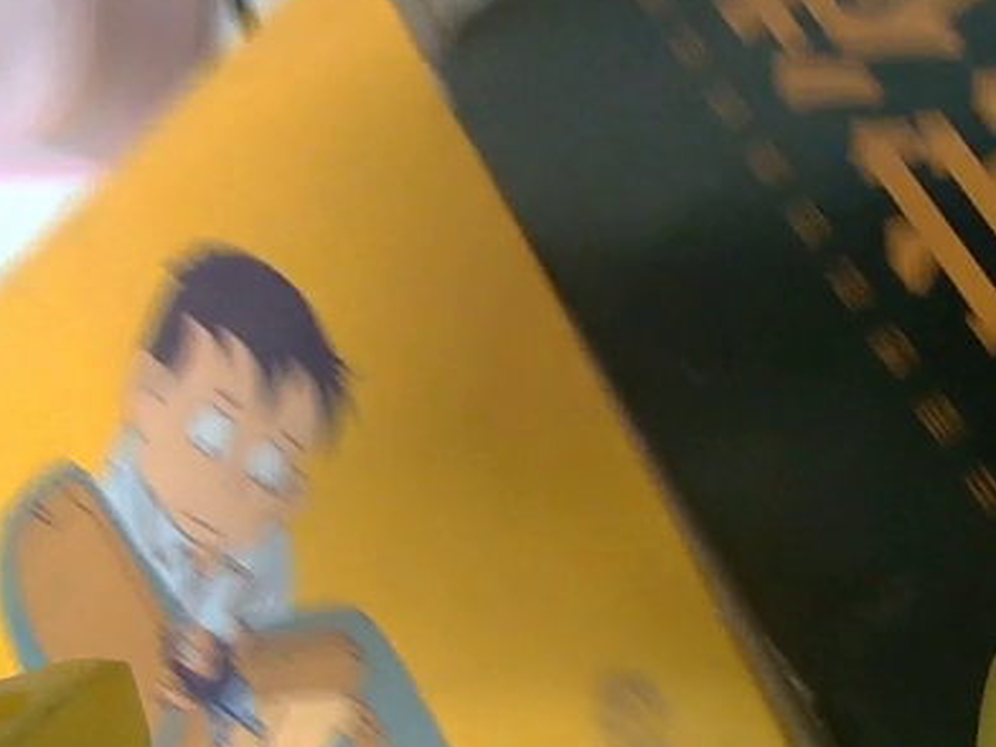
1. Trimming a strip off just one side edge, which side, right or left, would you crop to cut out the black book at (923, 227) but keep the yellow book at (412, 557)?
Right.
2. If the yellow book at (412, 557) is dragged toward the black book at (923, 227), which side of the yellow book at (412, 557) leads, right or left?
Right.
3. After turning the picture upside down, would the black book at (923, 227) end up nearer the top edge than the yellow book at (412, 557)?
No.
